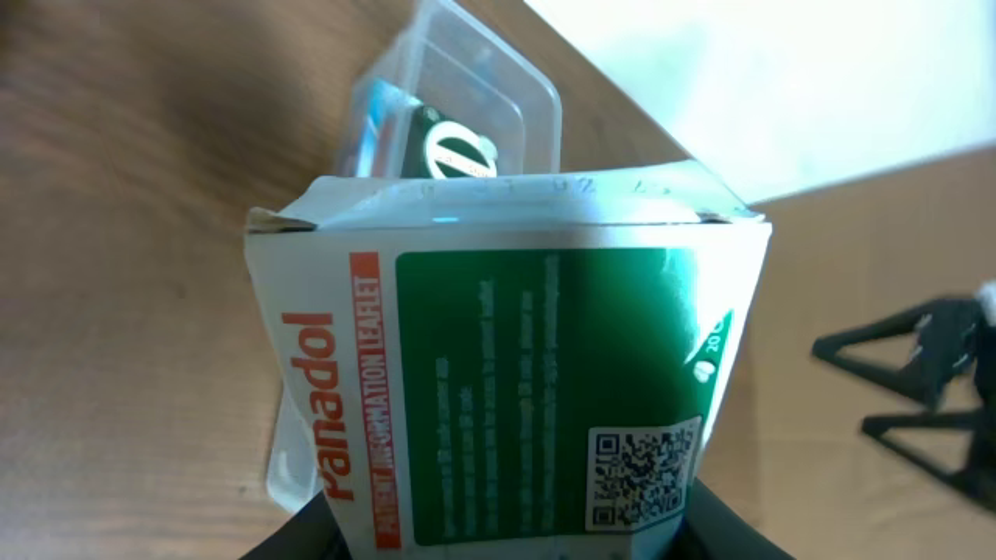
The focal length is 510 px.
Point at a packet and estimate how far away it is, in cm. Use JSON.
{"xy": [506, 311], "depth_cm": 5.3}
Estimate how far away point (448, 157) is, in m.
0.301
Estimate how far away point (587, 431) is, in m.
0.058
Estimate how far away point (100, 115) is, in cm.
25.8
